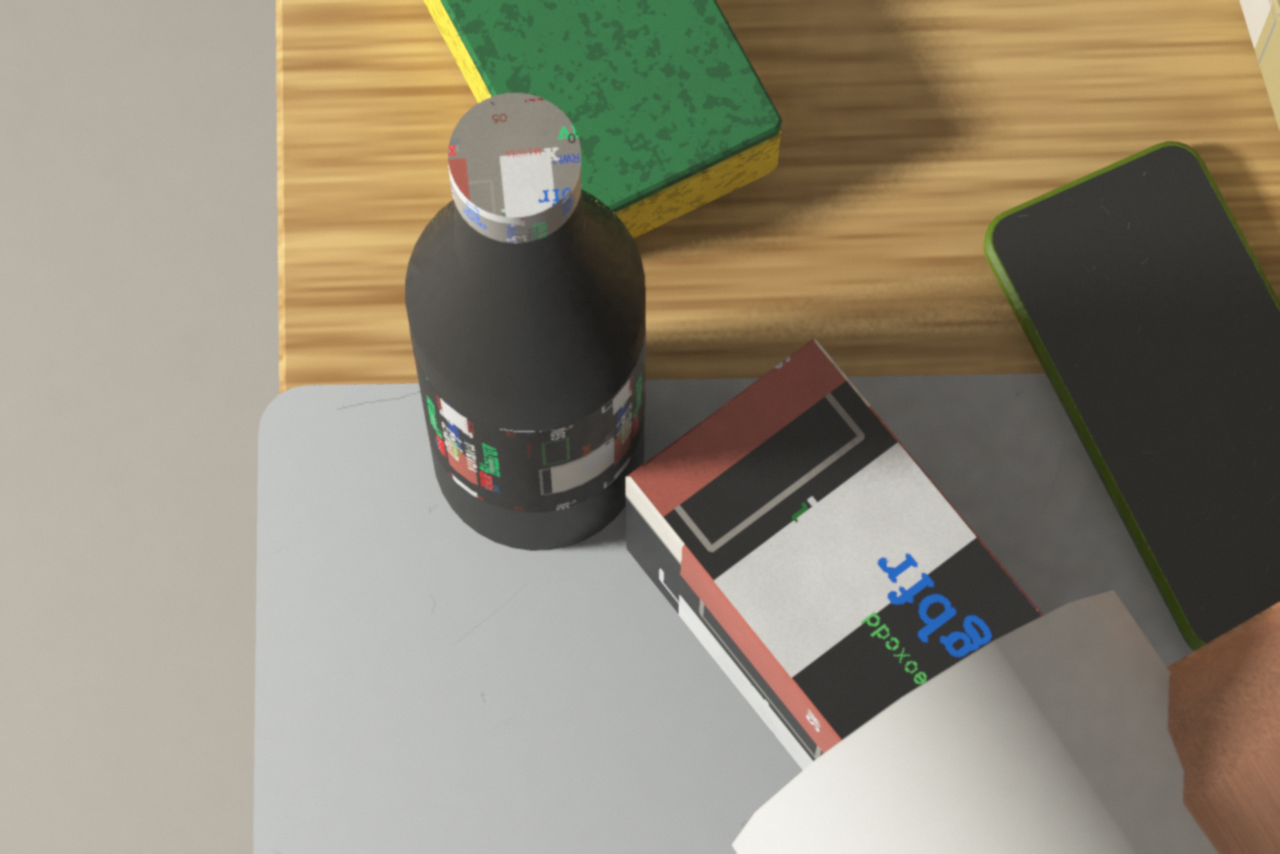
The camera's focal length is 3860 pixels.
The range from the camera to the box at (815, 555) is 101 cm.
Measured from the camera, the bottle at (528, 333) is 93 cm away.
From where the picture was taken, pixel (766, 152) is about 110 cm away.
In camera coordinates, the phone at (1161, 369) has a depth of 109 cm.
